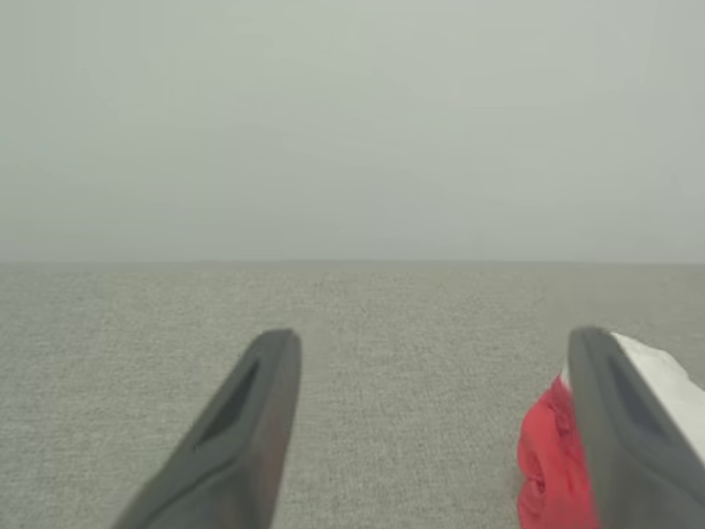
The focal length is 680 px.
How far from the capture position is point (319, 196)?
2.218 feet

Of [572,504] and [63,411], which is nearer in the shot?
[572,504]

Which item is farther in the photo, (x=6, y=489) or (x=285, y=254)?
(x=285, y=254)

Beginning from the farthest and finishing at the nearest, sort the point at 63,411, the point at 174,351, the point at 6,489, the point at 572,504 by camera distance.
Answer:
the point at 174,351, the point at 63,411, the point at 6,489, the point at 572,504

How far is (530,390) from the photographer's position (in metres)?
0.337

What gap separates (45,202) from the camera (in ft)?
2.167

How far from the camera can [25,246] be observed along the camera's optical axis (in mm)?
676

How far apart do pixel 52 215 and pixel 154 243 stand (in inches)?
3.54

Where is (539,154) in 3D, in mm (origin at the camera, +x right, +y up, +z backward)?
(189, 113, -677)

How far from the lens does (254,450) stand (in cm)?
8.2

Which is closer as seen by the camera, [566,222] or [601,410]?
[601,410]

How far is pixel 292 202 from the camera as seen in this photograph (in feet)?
2.220

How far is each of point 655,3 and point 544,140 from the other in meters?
0.164

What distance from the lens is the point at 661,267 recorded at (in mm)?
502

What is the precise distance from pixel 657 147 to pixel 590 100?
9.6 cm

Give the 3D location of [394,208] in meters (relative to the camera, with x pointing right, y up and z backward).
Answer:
(0.043, 0.056, -0.688)

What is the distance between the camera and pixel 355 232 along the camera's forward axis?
696mm

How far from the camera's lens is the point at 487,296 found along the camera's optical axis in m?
0.436

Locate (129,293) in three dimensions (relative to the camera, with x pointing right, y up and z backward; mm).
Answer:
(-134, -18, -438)

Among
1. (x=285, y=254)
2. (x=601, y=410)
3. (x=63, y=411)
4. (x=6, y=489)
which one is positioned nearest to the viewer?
(x=601, y=410)

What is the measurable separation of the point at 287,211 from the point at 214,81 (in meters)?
0.134

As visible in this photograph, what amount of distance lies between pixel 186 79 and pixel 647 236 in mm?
498

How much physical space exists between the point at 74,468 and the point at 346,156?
431mm
